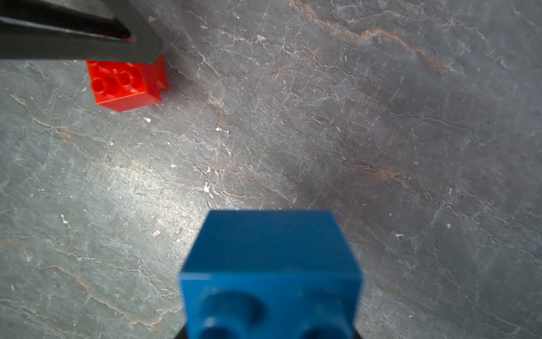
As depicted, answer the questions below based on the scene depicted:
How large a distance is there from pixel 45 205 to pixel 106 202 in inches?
1.91

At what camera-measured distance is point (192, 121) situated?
0.16m

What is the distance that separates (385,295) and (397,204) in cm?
7.8

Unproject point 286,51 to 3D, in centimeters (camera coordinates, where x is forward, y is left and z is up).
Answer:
(16.1, -1.6, 8.9)

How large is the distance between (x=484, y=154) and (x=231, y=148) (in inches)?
9.03

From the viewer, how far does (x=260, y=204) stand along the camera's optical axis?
16.5 centimetres

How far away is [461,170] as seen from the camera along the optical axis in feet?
0.57

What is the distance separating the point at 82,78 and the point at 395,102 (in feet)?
0.87

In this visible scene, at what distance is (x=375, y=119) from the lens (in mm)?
167

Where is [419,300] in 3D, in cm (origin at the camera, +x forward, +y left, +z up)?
(17.6, -14.2, -11.8)

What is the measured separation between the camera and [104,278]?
0.525 ft

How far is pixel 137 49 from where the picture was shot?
0.362 feet

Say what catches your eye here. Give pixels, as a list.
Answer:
- blue brick [271, 264]

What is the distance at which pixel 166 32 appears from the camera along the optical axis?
155 millimetres

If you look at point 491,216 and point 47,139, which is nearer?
point 47,139

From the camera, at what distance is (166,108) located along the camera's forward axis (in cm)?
15.7
